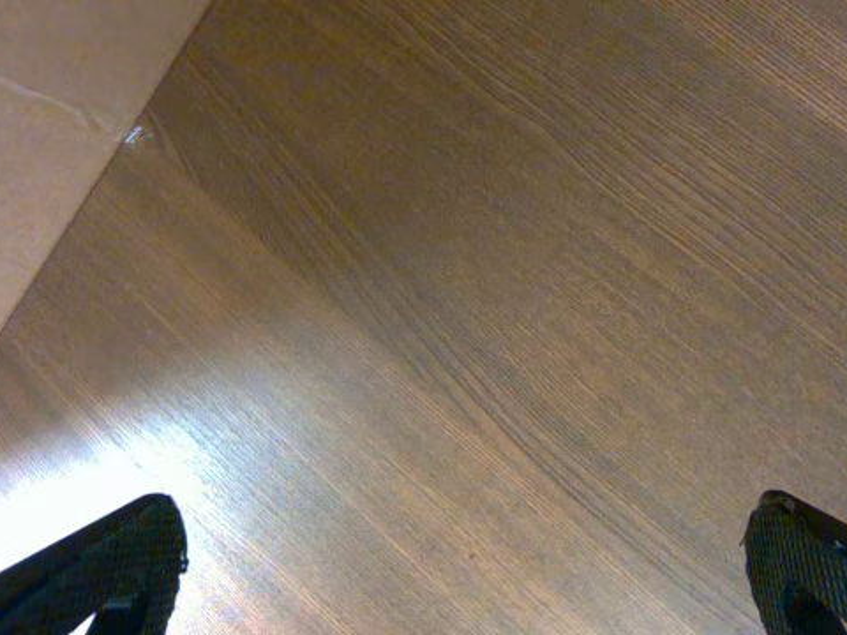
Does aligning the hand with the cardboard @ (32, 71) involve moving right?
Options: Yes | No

No

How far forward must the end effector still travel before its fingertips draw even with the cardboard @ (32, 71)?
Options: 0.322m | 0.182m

0.322m

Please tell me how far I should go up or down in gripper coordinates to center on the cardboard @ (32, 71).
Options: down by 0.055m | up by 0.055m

up by 0.055m

